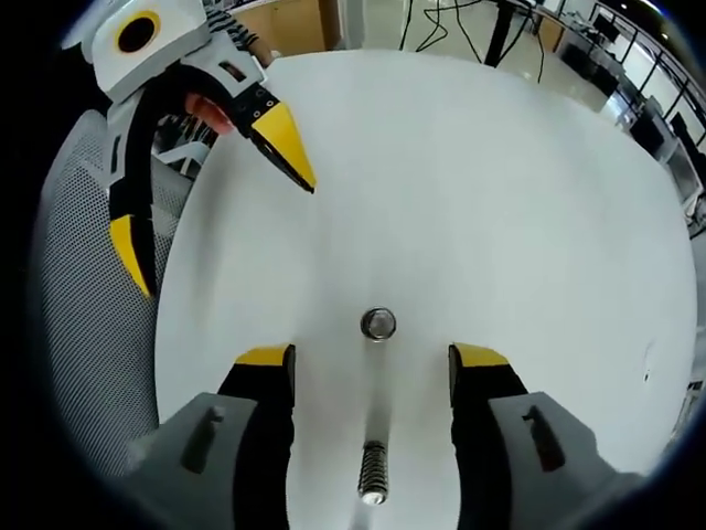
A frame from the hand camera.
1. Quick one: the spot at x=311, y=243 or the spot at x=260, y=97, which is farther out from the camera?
Of the spot at x=260, y=97 and the spot at x=311, y=243, the more distant from the viewpoint is the spot at x=311, y=243.
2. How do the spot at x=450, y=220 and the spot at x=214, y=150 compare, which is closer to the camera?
Of the spot at x=450, y=220 and the spot at x=214, y=150, the shallower in depth is the spot at x=450, y=220.
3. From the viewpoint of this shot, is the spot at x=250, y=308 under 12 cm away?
Nope.
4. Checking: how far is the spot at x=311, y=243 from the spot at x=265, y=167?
The real-world distance between the spot at x=311, y=243 and the spot at x=265, y=167 is approximately 9.9 cm.
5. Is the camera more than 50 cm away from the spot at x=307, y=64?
Nope.
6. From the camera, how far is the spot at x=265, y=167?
Looking through the camera, the spot at x=265, y=167 is about 20.0 cm away.
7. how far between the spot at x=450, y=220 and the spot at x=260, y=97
The estimated distance from the spot at x=260, y=97 to the spot at x=450, y=220 is 16.1 cm.
